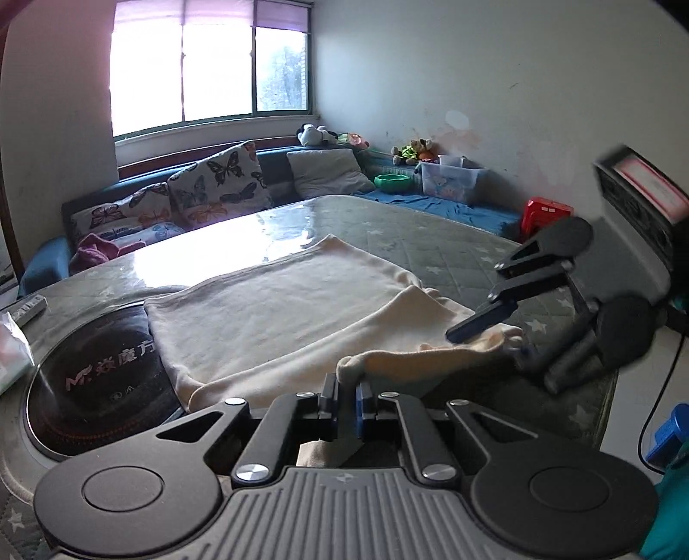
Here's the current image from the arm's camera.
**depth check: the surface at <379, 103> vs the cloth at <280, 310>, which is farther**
the surface at <379, 103>

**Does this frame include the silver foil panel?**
no

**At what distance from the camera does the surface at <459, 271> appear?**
around 0.41 m

